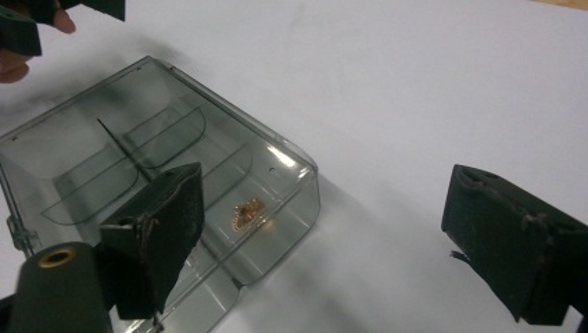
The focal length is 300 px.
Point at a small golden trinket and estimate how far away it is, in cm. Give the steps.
Position in the image: (247, 211)
Endpoints: (233, 227), (257, 198)
Span in the image = √((257 - 233)² + (227 - 198)²) = 38 px
Physical span ≈ 2.3 cm
Depth = focal length · physical span / span in the image = 300 · 2.3 / 38 = 18.2 cm
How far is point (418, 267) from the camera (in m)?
0.155
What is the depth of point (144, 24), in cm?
39.5
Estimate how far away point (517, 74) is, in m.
0.234
